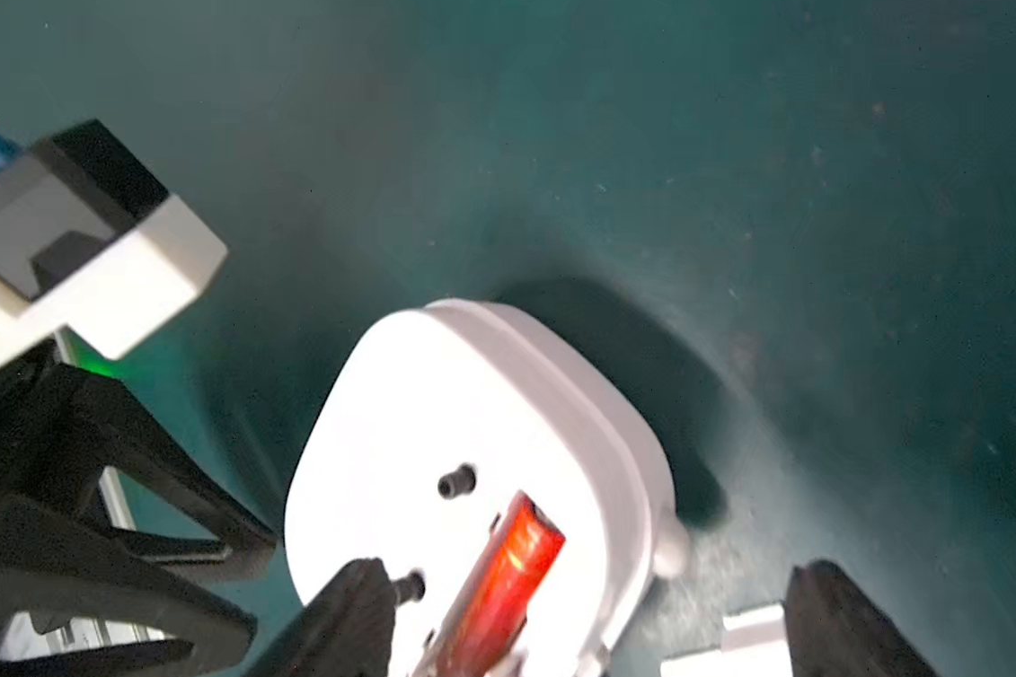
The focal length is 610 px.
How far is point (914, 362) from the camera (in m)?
0.136
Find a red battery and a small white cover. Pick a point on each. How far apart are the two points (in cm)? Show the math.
Red battery: at (511, 595), depth ~ 13.4 cm
Small white cover: at (728, 670), depth ~ 14.9 cm
Difference across the image ~ 5.8 cm
Depth difference = 14.9 - 13.4 = 1.5 cm
Total distance = sqrt(difference across the image**2 + depth difference**2) = sqrt(5.8**2 + 1.5**2) = 6.0 cm
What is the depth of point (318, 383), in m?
0.226
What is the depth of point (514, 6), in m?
0.195
